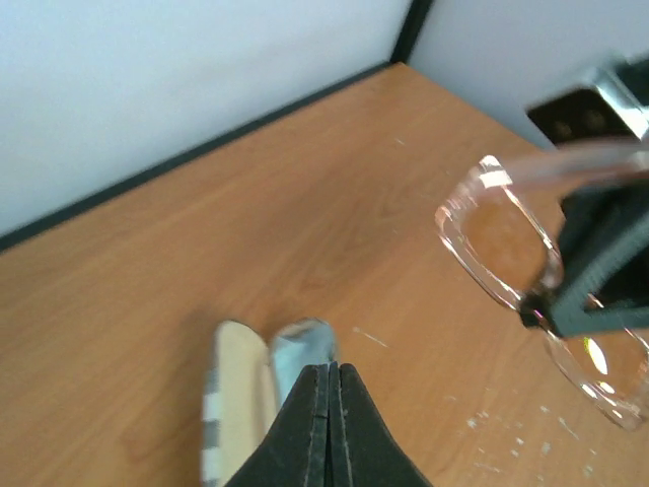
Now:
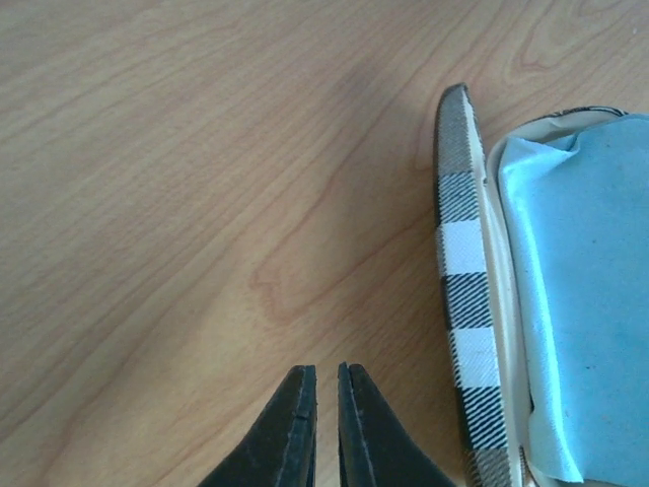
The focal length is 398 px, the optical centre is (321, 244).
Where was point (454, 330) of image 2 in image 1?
[203, 450]
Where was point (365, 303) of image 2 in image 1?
[188, 446]
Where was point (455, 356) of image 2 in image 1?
[202, 465]
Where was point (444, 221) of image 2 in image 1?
[204, 394]
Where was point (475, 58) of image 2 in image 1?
[273, 288]
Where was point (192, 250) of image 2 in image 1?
[86, 425]
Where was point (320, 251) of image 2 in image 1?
[163, 417]
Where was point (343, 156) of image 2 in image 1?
[183, 359]
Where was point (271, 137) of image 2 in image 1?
[140, 354]
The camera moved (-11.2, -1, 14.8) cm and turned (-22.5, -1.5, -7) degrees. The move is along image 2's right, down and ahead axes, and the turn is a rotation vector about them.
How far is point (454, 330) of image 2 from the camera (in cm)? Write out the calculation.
Match in image 1: (203, 450)
Lens distortion: small
Without the rotation = (203, 450) rotated by (22.5, 1.5, 7) degrees = (213, 264)
Parallax in x = 213 − 454 = -241 px
Pixels from centre = 213 − 321 = -108 px
Depth = (focal length × move right − pixels from centre × move ahead) / parallax = (398 × (-11.2) − (-108) × 14.8) / (-241) = (-4457.6 − (-1598.4)) / (-241) = -2859.2 / (-241) = 11.9 cm
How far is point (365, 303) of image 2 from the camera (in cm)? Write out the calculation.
Match in image 1: (188, 446)
Lens distortion: small
Without the rotation = (188, 446) rotated by (22.5, 1.5, 7) degrees = (200, 260)
Parallax in x = 200 − 365 = -165 px
Pixels from centre = 200 − 321 = -121 px
Depth = (focal length × move right − pixels from centre × move ahead) / parallax = (398 × (-11.2) − (-121) × 14.8) / (-165) = (-4457.6 − (-1790.8)) / (-165) = -2666.8 / (-165) = 16.2 cm
